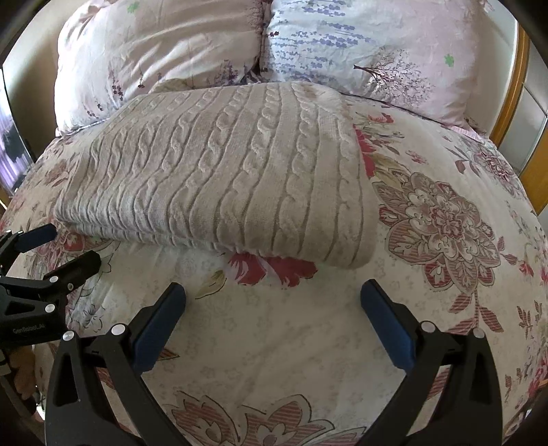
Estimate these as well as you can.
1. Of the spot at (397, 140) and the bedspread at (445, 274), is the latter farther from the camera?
no
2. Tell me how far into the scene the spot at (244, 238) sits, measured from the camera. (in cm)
roughly 9.6 cm
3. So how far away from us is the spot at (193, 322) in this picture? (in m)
roughly 0.096 m
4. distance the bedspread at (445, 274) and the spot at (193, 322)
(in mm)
roughly 163 mm
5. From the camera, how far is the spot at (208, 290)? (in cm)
roughly 10.8 cm
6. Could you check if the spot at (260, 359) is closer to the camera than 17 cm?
yes
